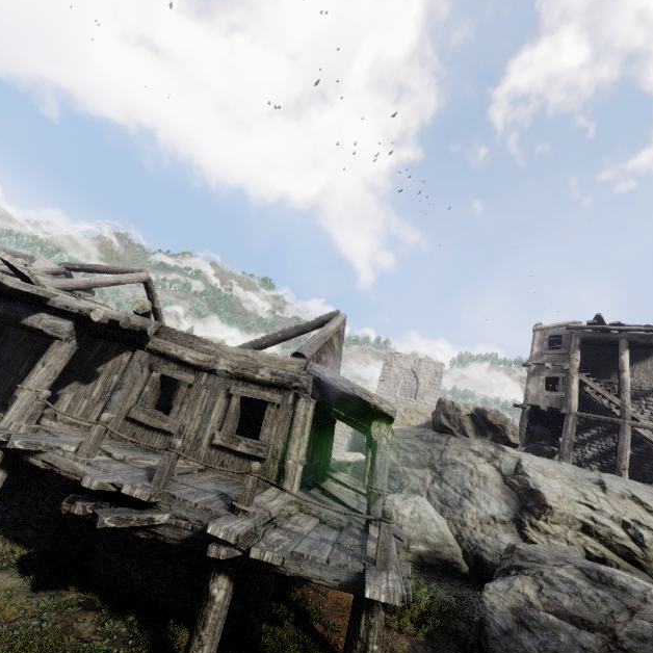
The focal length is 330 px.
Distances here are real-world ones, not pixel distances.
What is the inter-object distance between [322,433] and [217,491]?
568 cm

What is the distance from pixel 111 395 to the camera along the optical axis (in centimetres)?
846

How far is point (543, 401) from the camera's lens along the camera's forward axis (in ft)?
66.2

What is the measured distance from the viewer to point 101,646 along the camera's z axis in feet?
17.8

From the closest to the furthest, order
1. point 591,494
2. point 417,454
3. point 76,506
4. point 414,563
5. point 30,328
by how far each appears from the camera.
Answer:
point 76,506, point 30,328, point 414,563, point 591,494, point 417,454

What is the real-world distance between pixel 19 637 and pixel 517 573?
1000cm

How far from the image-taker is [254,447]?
7.61 metres

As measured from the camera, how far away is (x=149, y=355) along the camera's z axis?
9.01 metres

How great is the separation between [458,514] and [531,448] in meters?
9.06

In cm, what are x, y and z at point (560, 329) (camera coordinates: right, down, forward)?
(1515, 20, 2147)

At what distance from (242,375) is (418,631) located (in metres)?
7.58

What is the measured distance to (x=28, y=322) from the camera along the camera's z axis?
7.01m

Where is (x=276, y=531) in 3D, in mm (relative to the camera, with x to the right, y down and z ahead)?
(-831, 3382, 5462)

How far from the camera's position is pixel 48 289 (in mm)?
7393

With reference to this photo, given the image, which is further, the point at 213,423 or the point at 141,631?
the point at 213,423

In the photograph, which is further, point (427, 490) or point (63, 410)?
point (427, 490)

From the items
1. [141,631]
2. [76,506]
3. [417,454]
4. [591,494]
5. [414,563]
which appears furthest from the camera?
[417,454]

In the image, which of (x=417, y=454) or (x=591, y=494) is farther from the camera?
(x=417, y=454)

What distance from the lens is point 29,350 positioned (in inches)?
368

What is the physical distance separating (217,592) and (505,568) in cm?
766

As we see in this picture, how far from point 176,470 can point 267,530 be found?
248cm

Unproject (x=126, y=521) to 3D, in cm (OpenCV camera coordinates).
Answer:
(-286, 279, 475)

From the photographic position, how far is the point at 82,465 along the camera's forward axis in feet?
18.5
